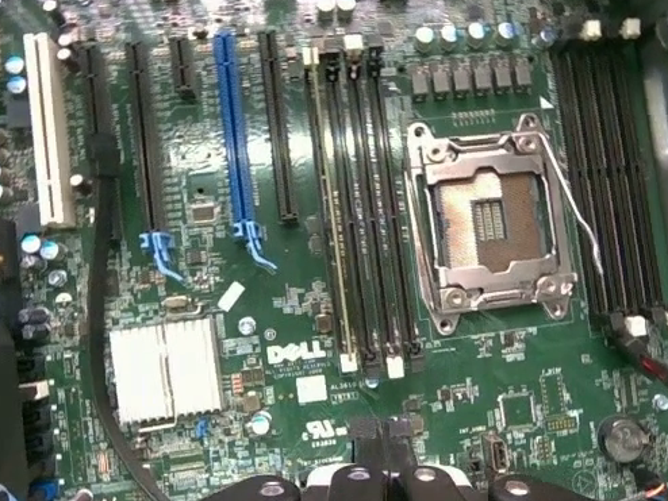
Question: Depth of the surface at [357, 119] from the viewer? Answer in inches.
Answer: approximately 10.2 in

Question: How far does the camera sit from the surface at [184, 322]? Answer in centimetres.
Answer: approximately 24.5 cm

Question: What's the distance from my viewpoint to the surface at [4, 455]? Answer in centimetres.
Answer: approximately 20.2 cm

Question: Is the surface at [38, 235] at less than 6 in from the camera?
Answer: nope

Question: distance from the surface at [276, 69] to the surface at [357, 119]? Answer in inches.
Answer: approximately 1.7 in

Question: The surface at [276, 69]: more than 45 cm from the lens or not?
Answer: nope

